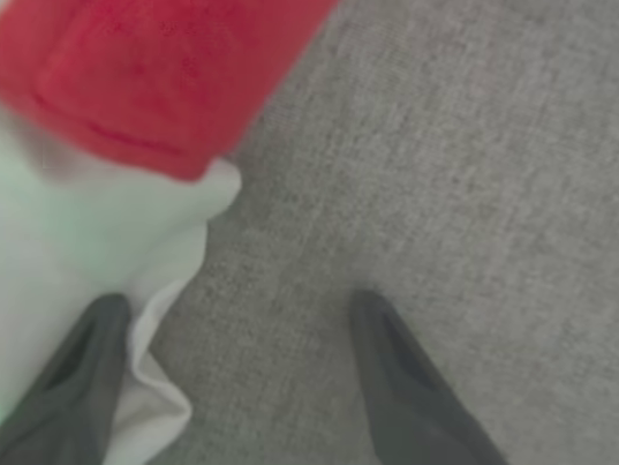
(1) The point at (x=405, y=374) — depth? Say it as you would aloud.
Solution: eight centimetres
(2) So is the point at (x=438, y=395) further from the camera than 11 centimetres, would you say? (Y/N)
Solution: N
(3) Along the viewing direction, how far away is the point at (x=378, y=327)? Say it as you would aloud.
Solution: nine centimetres
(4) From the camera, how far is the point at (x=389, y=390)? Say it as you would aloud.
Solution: eight centimetres
